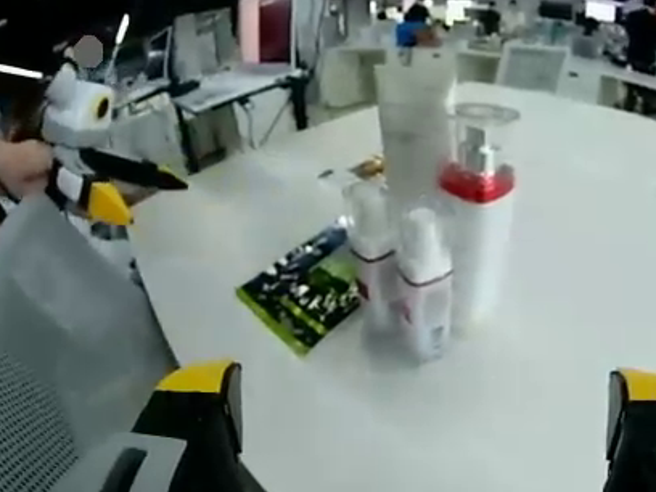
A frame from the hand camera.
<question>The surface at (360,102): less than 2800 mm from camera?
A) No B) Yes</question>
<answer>A) No</answer>
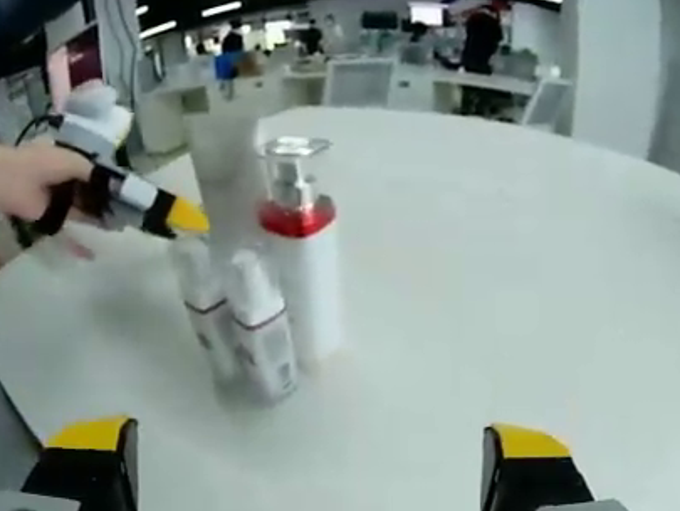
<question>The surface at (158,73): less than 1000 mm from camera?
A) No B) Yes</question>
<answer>A) No</answer>
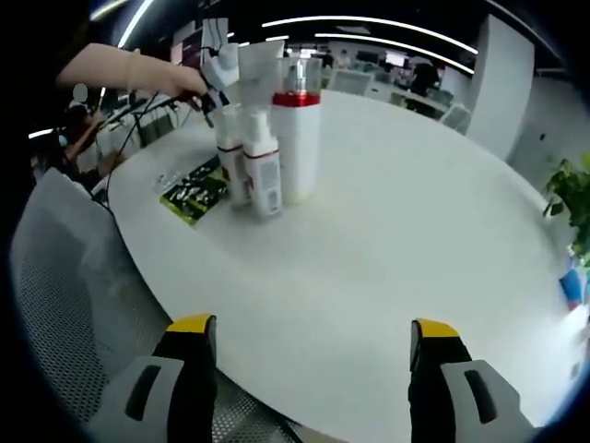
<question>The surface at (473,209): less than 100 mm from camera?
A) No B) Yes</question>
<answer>A) No</answer>
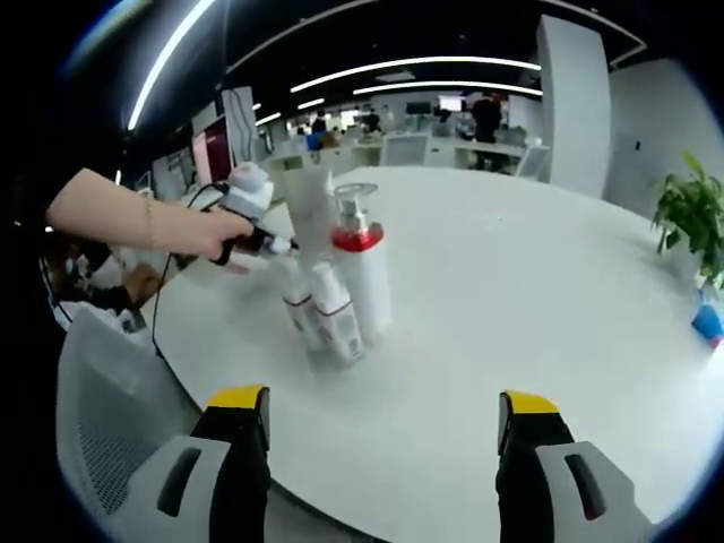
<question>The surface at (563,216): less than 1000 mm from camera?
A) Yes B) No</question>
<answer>A) Yes</answer>
